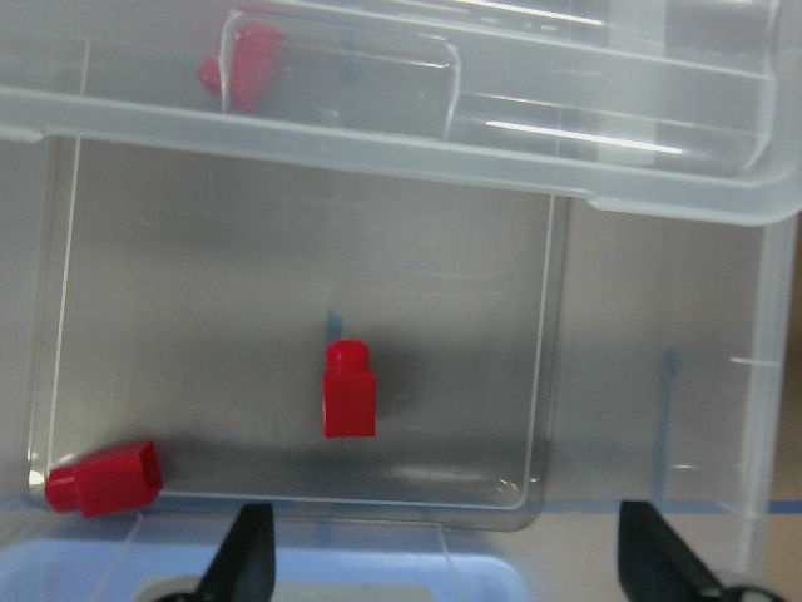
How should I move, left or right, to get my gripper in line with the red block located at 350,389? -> left
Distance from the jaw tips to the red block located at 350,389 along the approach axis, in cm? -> 18 cm
